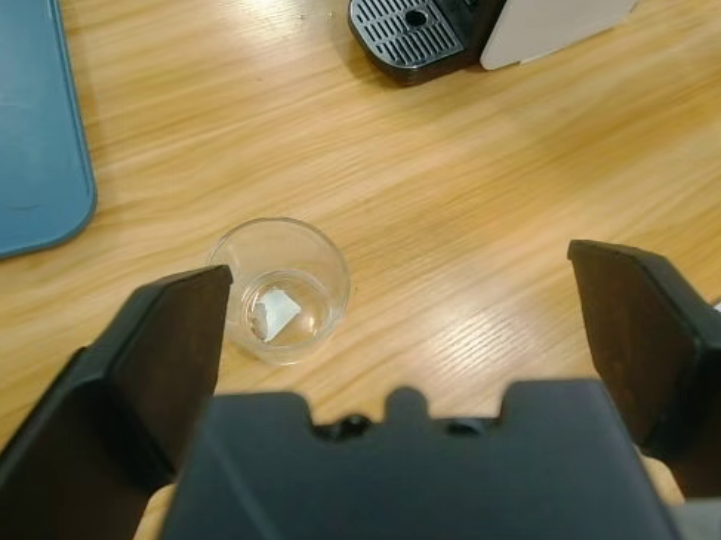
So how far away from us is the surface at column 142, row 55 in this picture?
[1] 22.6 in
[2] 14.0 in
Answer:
[2] 14.0 in
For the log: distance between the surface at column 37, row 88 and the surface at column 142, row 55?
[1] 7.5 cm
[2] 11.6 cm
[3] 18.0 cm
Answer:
[1] 7.5 cm
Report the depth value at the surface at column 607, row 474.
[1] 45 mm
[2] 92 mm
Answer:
[1] 45 mm
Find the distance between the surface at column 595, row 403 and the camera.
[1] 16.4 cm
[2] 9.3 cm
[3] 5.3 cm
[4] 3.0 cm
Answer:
[3] 5.3 cm
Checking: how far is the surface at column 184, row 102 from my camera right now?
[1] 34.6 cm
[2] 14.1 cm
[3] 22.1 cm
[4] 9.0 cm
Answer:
[1] 34.6 cm
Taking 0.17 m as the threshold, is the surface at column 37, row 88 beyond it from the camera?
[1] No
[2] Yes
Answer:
[2] Yes
